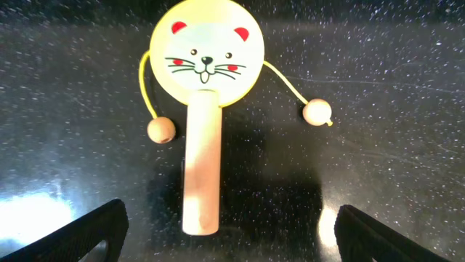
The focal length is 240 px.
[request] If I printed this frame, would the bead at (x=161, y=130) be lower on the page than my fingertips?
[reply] No.
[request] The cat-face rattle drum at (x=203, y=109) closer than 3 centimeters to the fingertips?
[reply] No.
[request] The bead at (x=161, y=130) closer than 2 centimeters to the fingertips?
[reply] No.
